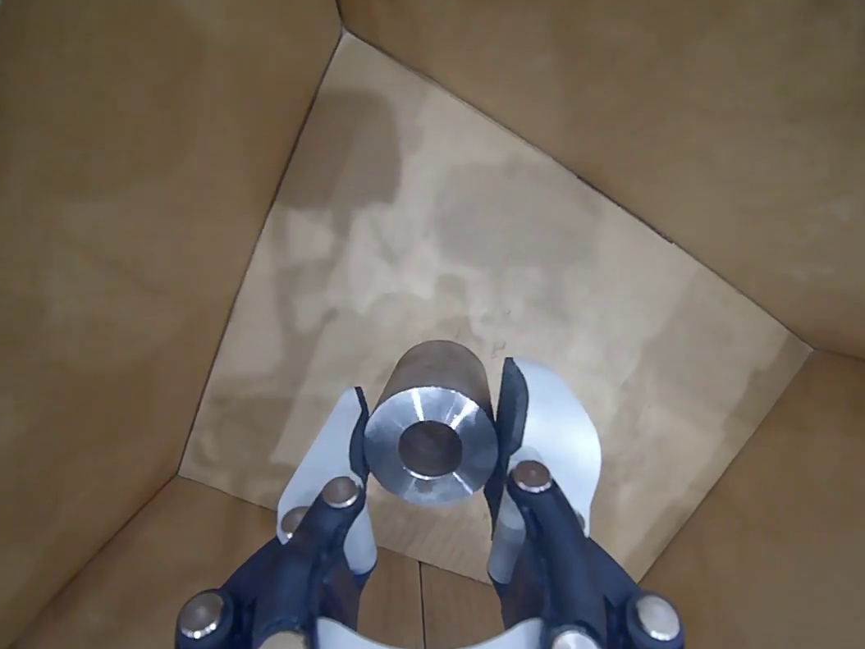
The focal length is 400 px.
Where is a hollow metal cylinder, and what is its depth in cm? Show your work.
Position in the image: (432, 446)
Opposite edges: (365, 433), (491, 414)
Size in the image = sqrt((491 - 365)^2 + (433 - 414)^2) = 127 px
Real size ≈ 3.2 cm
Depth = focal length * real size / size in the image = 400 * 3.2 / 127 = 10.1 cm
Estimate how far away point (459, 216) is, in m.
0.189
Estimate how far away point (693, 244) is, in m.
0.189
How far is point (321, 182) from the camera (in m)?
0.178
